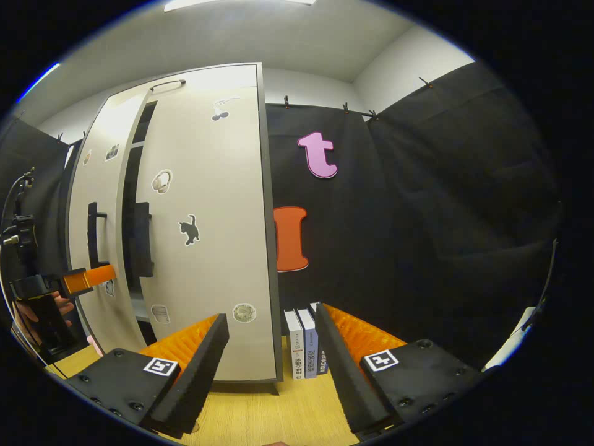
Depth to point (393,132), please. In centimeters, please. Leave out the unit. 87.2
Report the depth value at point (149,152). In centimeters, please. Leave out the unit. 29.9
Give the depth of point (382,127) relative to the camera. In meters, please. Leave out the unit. 0.934
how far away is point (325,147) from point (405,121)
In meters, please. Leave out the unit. 0.486
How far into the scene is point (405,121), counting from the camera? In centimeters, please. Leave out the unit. 78.9
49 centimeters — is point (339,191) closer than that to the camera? Nope.
